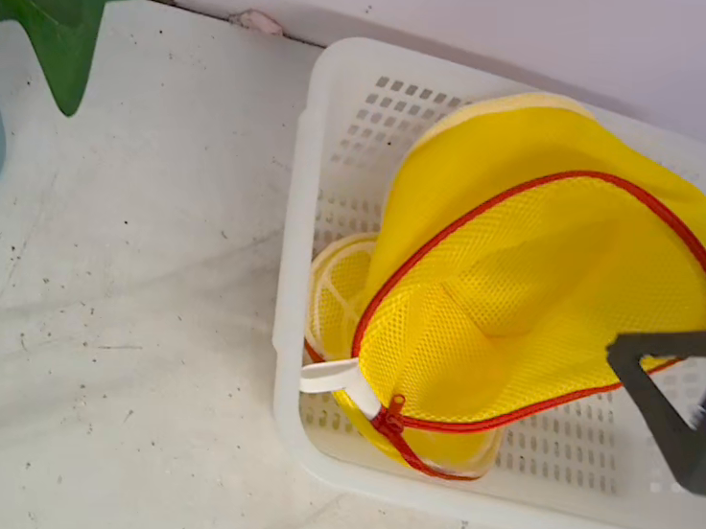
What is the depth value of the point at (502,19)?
about 548 mm
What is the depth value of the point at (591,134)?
about 467 mm
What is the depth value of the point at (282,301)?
about 361 mm
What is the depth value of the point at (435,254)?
about 450 mm
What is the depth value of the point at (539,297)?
about 494 mm
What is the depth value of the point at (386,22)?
about 543 mm
